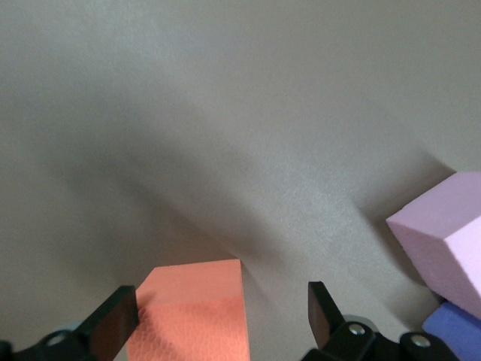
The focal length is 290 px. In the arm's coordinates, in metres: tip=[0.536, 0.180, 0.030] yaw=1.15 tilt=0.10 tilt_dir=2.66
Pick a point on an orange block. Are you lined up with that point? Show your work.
Orange block: pixel (191, 304)
Spot straight below the gripper: (223, 287)
Gap right in the image ≈ -0.013 m
Gap up in the image ≈ 0.003 m
Image right, in the arm's axes = (cos(yaw), sin(yaw)) = (cos(1.15), sin(1.15)) = (0.408, 0.913)
Image up, in the arm's axes = (-sin(yaw), cos(yaw)) = (-0.913, 0.408)
Move = gap right × image right + gap up × image up = -0.013 × (0.408, 0.913) + 0.003 × (-0.913, 0.408) = (-0.008, -0.011) m
Goal = tip + move = (0.536, 0.180) + (-0.008, -0.011) = (0.528, 0.169) m
Distance to move = √((-0.008)² + (-0.011)²) = 0.014 m
Lined up (within 0.02 m)? 0.014 < 0.02, so yes
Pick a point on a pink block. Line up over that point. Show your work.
Pink block: pixel (437, 229)
Spot straight below the gripper: (223, 287)
Gap right in the image ≈ 0.116 m
Gap up in the image ≈ 0.032 m
Image right, in the arm's axes = (cos(yaw), sin(yaw)) = (cos(1.15), sin(1.15)) = (0.408, 0.913)
Image up, in the arm's axes = (-sin(yaw), cos(yaw)) = (-0.913, 0.408)
Move = gap right × image right + gap up × image up = 0.116 × (0.408, 0.913) + 0.032 × (-0.913, 0.408) = (0.018, 0.119) m
Goal = tip + move = (0.536, 0.180) + (0.018, 0.119) = (0.554, 0.299) m
Distance to move = √(0.018² + 0.119²) = 0.120 m
Already lined up (within 0.02 m)? 0.120 ≥ 0.02, so no
